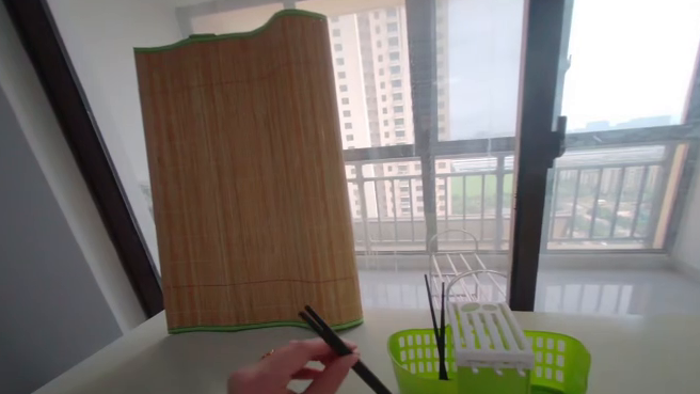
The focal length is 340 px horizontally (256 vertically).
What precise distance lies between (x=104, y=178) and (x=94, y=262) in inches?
13.32

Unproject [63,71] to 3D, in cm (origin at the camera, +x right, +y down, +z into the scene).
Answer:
(-70.8, -40.6, 90.2)

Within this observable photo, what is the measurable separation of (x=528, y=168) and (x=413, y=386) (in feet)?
1.94

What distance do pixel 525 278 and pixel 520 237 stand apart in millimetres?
152

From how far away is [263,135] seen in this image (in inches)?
28.42

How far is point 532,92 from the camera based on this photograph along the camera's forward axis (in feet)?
2.23

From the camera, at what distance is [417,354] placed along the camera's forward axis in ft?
1.53

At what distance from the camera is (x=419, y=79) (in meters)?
1.87

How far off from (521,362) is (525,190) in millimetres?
521

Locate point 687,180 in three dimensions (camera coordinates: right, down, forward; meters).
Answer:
(2.137, -0.134, 2.106)

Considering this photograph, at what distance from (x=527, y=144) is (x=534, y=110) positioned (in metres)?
0.08

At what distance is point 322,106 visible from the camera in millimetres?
689

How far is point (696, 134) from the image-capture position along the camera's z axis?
2.273ft

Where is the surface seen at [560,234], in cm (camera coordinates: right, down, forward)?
(169.7, 40.1, 262.8)

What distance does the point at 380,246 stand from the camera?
2965 millimetres

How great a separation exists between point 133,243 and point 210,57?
743mm

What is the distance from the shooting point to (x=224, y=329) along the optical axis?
74.2cm

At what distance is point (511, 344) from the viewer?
33.3 cm
